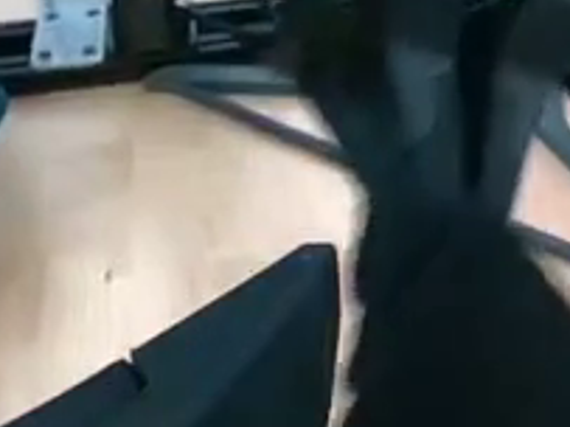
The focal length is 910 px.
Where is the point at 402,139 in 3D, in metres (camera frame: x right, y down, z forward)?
(0.025, -0.016, 0.189)

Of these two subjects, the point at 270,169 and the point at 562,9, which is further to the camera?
the point at 270,169

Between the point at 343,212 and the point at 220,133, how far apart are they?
0.388 ft

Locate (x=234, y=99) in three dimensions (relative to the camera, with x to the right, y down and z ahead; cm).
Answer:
(-3.4, -8.2, 66.2)

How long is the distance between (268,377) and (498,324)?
83 millimetres

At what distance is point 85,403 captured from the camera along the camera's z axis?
0.073 m

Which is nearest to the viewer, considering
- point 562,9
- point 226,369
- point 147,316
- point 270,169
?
point 226,369

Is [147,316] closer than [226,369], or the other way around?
[226,369]

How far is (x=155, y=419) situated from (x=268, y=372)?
0.62 inches

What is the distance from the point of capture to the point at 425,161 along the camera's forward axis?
189 mm

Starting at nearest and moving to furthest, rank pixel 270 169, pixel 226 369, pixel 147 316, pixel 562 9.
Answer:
pixel 226 369, pixel 562 9, pixel 147 316, pixel 270 169

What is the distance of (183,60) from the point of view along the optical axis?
0.689 metres

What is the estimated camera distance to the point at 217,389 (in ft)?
0.242

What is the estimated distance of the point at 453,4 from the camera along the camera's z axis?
19.4 centimetres

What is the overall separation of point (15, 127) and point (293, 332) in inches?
23.84

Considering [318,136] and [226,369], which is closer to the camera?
[226,369]

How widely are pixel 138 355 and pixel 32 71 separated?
63.3 cm

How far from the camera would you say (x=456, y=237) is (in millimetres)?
179

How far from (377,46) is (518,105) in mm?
35

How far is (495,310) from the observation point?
0.158 meters

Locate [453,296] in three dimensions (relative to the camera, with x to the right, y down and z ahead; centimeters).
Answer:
(3.0, 1.5, 16.0)

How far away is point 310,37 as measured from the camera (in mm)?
211

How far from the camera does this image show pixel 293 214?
0.574 meters
